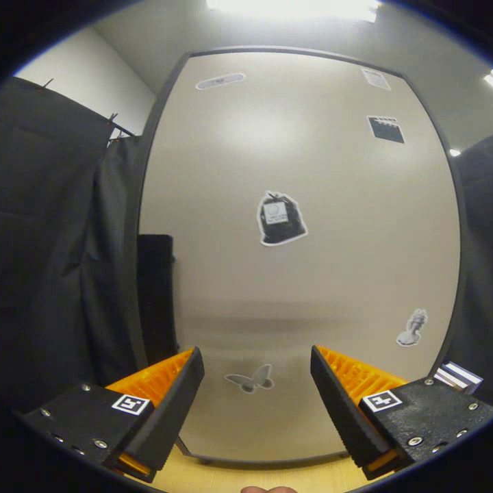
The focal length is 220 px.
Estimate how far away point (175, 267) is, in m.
0.194
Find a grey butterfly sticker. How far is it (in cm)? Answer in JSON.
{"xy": [407, 339], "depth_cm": 19.4}
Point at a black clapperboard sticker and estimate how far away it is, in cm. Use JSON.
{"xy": [383, 124], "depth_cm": 18.7}
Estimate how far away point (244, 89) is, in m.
0.189
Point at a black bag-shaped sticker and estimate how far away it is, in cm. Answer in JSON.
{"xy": [283, 228], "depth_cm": 19.2}
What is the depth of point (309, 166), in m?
0.190
